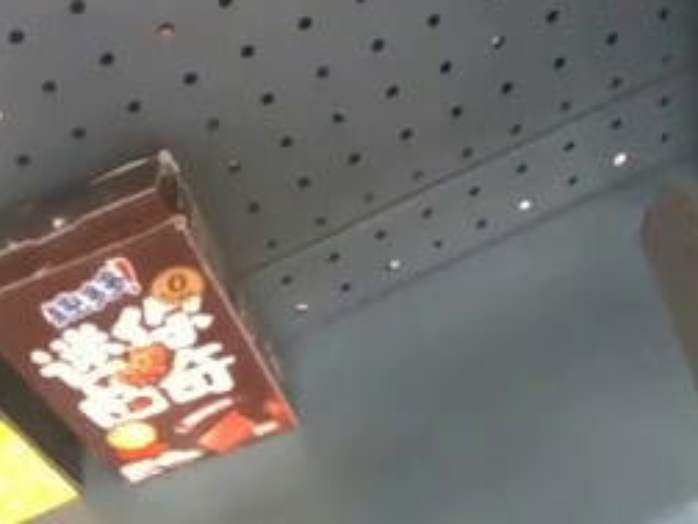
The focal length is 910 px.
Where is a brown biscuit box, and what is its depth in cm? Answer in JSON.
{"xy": [103, 311], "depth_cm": 36.1}
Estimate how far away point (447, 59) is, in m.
0.387
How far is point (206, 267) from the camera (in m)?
0.358
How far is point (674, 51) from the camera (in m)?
0.414
